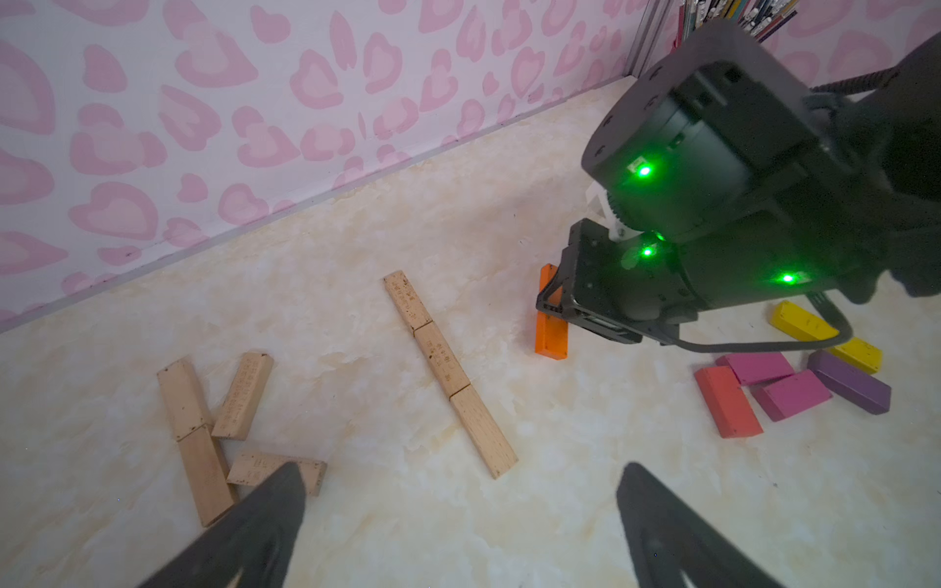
If a pan meant to centre the red block located at (728, 402) went the wrong way, which edge of the view would the red block located at (728, 402) drift toward, right or left?
Answer: right
Is the purple block located at (847, 381) closer to the image's right edge than to its left edge?
Answer: yes
For the quickest grab of the red block located at (728, 402), should the gripper parked at the left or right edge of the picture be used?
Answer: right
